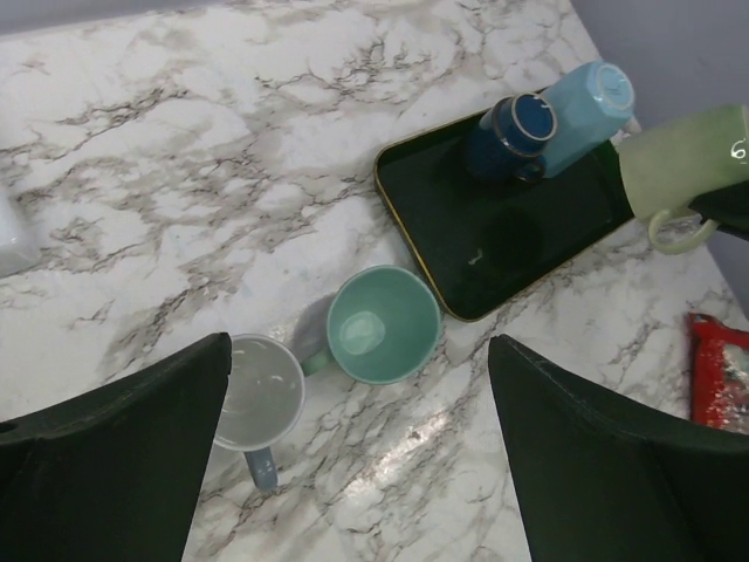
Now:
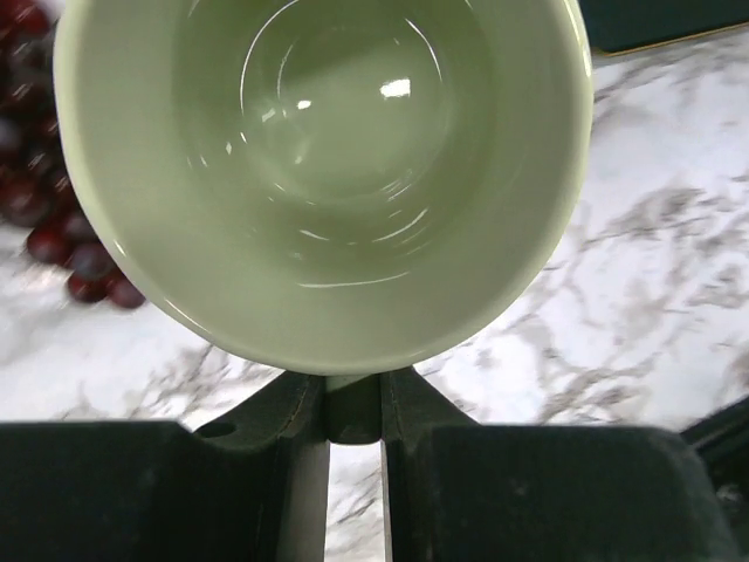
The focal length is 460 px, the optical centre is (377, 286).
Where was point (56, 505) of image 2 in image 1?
on the gripper
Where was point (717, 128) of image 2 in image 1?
[582, 329]
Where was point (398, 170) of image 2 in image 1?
out of view
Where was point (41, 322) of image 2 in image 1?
out of view
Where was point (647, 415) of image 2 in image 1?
out of view
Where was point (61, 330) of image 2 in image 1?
out of view
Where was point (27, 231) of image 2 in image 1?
out of view
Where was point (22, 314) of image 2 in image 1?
out of view
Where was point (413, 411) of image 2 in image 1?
on the gripper
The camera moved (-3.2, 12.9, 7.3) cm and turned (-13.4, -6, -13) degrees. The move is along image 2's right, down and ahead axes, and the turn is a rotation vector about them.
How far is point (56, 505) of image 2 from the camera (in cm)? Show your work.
Match in image 1: it moves with the camera, so can't triangulate
Depth: about 3.1 cm
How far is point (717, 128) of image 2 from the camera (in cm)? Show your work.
Match in image 1: (582, 329)
Lens distortion: small
Without the rotation = (582, 329) rotated by (13.4, 6, 13) degrees = (637, 274)
Disparity in y = 274 - 128 = 146 px
Pixels from centre = 274 - 286 = -12 px
Depth = (focal length * move down - pixels from centre * move ahead) / disparity = (460 * 12.9 - (-12) * 7.3) / 146 = (5934 - (-87.6)) / 146 = 6021.6 / 146 = 41.2 cm
